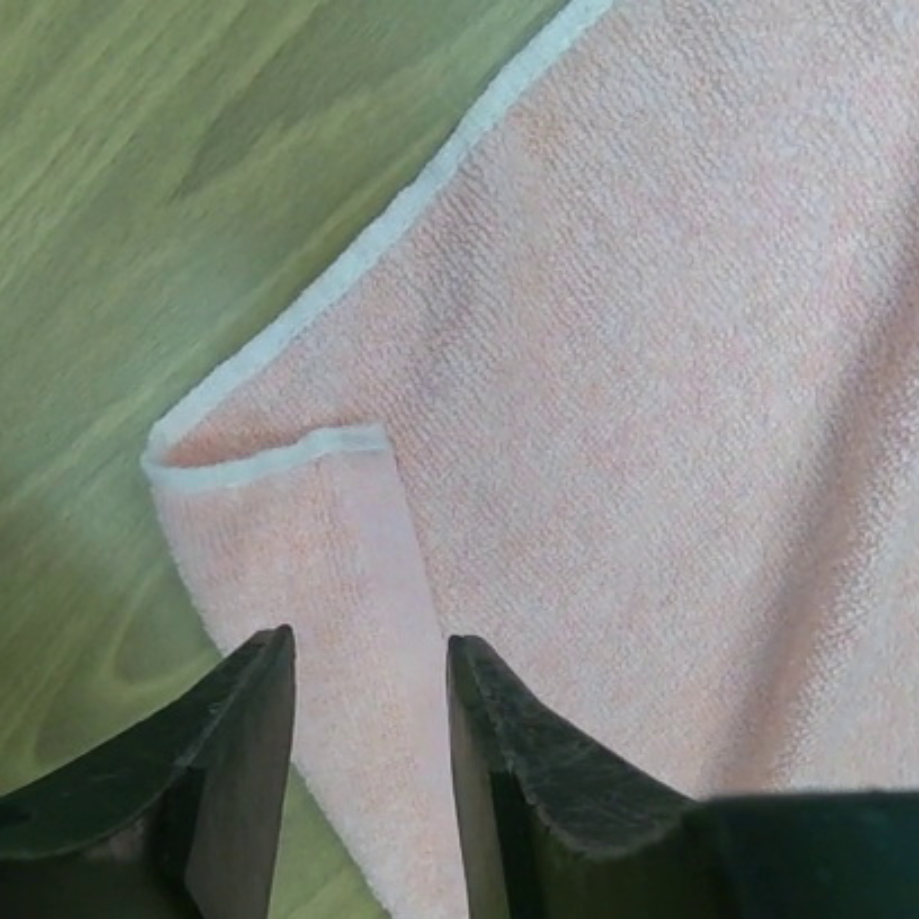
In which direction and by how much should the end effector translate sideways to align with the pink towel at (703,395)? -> Approximately 86 mm right.
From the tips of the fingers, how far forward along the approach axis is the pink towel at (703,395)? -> Approximately 98 mm.
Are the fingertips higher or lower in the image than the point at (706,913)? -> In the image, the fingertips appear higher than the point at (706,913).
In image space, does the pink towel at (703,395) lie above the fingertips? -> Yes.
